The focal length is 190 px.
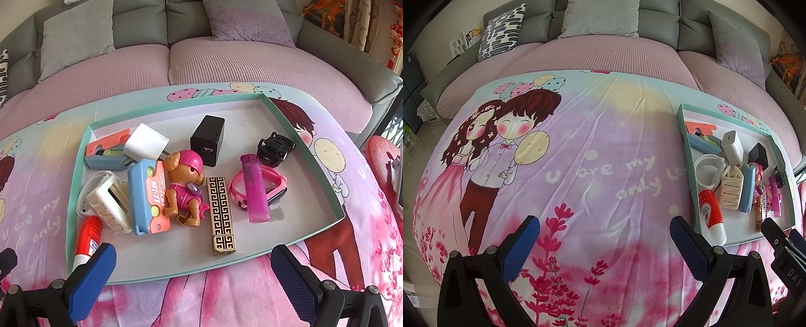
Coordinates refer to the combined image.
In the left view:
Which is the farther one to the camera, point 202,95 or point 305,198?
point 202,95

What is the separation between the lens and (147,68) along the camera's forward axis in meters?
0.49

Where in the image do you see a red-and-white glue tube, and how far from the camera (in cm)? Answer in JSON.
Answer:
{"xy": [88, 236], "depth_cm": 14.4}

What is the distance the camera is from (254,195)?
0.17 meters

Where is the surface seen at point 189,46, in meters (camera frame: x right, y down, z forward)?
(-0.037, -0.458, 0.619)

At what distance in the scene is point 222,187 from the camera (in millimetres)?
192

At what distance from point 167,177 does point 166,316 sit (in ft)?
0.48

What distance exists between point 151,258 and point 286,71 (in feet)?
1.91

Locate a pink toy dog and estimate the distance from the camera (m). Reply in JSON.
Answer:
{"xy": [185, 185], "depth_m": 0.185}

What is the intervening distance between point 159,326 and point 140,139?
20.2cm

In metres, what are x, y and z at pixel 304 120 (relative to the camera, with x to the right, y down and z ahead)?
(0.181, -0.082, 0.290)

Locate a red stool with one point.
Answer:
[390, 188]

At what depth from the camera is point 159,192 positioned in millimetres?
171

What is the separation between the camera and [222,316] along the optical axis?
0.414ft

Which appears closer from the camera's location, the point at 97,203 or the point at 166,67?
the point at 97,203

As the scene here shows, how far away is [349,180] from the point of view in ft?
0.69

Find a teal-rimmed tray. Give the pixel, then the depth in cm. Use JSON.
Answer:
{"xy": [306, 155], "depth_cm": 21.7}

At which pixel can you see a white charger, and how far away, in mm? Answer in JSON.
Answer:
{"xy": [146, 141], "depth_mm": 212}

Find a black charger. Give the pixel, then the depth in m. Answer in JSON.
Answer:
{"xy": [208, 140], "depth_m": 0.201}

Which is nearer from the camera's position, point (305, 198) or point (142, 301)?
point (142, 301)

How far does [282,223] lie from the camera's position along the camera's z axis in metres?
0.18

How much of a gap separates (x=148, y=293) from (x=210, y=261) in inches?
2.71

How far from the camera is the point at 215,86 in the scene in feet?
1.20
